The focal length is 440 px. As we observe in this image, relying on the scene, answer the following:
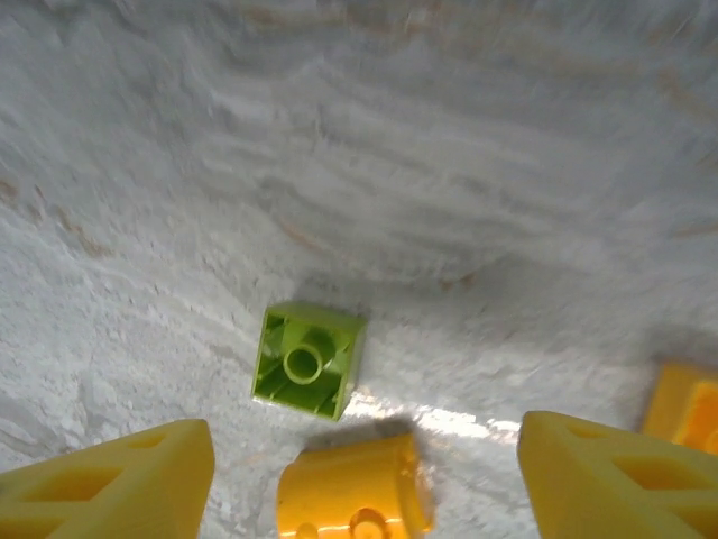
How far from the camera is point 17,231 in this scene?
0.632 ft

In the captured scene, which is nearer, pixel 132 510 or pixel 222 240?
pixel 132 510

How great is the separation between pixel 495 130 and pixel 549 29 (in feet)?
0.12

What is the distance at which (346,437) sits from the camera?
168mm

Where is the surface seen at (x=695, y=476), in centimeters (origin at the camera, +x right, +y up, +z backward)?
(5.0, -3.1, -6.5)

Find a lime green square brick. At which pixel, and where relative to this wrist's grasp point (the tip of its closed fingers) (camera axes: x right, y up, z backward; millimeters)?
(309, 359), offset (-19, 5, -56)

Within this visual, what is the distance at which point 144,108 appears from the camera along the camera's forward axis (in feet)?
0.57

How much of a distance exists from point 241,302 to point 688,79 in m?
0.17

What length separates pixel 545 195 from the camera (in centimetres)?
14.4

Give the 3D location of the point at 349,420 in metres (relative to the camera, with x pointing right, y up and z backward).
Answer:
(-0.004, -0.057, -0.167)

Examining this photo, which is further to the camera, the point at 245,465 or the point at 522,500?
the point at 245,465

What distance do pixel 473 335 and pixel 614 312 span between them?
4.6 cm

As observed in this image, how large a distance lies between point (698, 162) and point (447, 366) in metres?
0.10

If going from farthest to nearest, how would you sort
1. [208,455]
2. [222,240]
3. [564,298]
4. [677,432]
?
[222,240]
[564,298]
[677,432]
[208,455]

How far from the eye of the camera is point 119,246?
0.18 meters

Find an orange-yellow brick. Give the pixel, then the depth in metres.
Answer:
[348, 500], 0.140 metres

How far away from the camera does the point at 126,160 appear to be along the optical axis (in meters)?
0.18

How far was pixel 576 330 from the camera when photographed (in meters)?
0.15

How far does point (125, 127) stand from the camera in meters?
0.18
